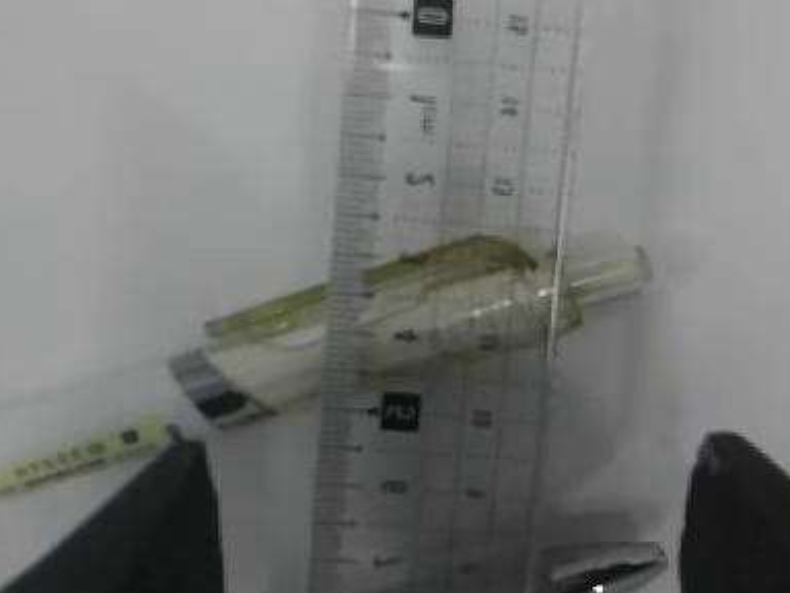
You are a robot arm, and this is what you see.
Alignment to the grey pen at (583, 581), two components please: lateral and vertical. Use inches. Answer: Right by 0.7 in, then down by 1.0 in.
How far should I advance the hand so its fingertips are level with the grey pen at (583, 581), in inches? Answer: Approximately 0.3 in.
